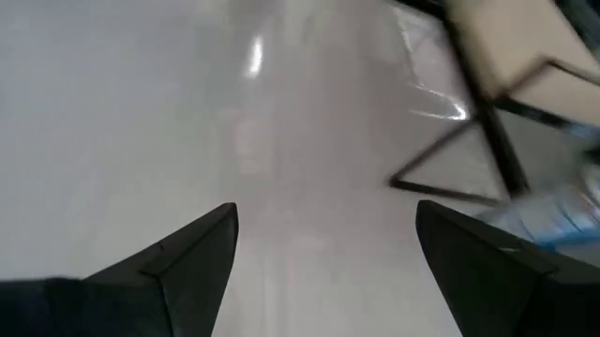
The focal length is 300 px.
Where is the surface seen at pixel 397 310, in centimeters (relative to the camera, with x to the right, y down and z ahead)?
(8.5, 12.5, 26.4)

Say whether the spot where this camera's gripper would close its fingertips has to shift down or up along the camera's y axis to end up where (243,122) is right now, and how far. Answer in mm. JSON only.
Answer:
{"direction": "up", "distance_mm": 62}

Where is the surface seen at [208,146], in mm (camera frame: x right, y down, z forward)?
(-81, -18, 269)

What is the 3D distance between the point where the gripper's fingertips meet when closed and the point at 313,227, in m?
0.17

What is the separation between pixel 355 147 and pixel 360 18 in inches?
9.82

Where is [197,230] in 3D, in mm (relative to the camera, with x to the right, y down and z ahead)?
(-27, 17, 80)

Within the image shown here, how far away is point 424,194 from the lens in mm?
344

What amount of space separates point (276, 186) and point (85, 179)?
14.6cm

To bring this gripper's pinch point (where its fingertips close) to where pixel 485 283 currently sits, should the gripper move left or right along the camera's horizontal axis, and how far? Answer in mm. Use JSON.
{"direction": "right", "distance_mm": 35}

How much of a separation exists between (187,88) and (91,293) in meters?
0.28

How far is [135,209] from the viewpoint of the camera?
0.731 feet

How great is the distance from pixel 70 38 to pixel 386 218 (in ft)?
1.10

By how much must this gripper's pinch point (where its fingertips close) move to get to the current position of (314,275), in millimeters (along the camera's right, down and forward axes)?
(2, 71, 141)

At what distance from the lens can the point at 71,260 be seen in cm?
19.4

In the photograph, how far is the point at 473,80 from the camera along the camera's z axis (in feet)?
1.68

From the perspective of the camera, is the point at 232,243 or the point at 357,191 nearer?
the point at 232,243

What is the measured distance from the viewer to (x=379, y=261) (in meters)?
0.28

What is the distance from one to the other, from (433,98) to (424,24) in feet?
0.61

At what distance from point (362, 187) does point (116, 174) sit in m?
0.22

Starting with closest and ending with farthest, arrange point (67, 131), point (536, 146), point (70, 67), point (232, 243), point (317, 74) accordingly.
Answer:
point (232, 243) → point (67, 131) → point (70, 67) → point (317, 74) → point (536, 146)

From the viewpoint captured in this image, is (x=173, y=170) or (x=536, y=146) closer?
(x=173, y=170)

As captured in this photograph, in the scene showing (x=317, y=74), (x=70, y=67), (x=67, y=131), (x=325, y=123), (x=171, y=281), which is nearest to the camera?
(x=171, y=281)

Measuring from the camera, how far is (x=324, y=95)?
356 mm

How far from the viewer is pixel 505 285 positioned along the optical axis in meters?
0.07

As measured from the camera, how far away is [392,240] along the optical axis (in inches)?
11.68

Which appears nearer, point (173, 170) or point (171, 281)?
point (171, 281)

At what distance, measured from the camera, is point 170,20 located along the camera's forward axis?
0.32m
